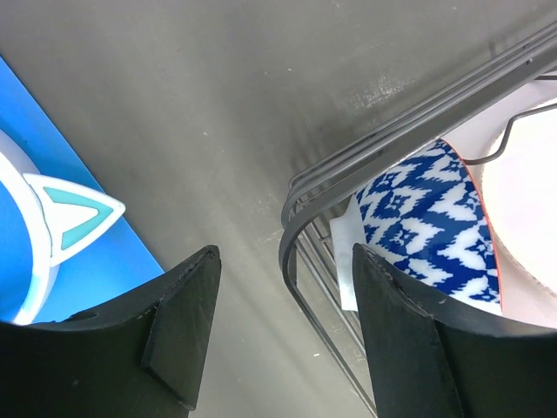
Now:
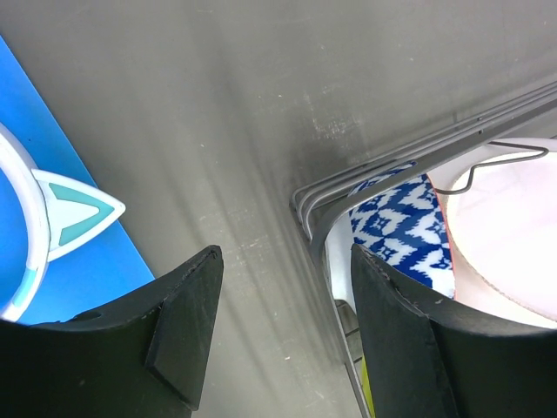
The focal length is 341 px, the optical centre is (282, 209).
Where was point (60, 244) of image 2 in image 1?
[62, 248]
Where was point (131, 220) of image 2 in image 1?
[138, 219]
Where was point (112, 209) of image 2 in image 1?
[111, 210]
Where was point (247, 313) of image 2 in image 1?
[269, 310]
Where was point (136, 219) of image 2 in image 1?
[142, 218]
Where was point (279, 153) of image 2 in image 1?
[293, 136]
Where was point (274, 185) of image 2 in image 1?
[289, 173]
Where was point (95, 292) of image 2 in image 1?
[109, 291]
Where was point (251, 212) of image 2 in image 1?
[266, 203]
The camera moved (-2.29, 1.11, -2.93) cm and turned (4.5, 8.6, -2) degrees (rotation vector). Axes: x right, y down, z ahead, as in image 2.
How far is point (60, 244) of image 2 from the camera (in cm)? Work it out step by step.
Match in image 1: (62, 248)
Lens distortion: small
With the camera's turn undone = (62, 248) rotated by (-4.5, -8.6, 2) degrees = (-24, 272)
Shift in x = -24 - 60 = -84 px
Pixels from centre = -24 - 282 = -306 px
Depth = (focal length * move right - pixels from centre * move ahead) / shift = (341 * (-2.29) - (-306) * (-2.93)) / (-84) = (-780.89 - 896.58) / (-84) = -1677.47 / (-84) = 20.0 cm
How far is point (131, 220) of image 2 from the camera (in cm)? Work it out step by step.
Match in image 1: (138, 219)
Lens distortion: small
With the camera's turn undone = (138, 219) rotated by (-4.5, -8.6, 2) degrees = (71, 241)
Shift in x = 71 - 131 = -60 px
Pixels from centre = 71 - 282 = -211 px
Depth = (focal length * move right - pixels from centre * move ahead) / shift = (341 * (-2.29) - (-211) * (-2.93)) / (-60) = (-780.89 - 618.23) / (-60) = -1399.12 / (-60) = 23.3 cm
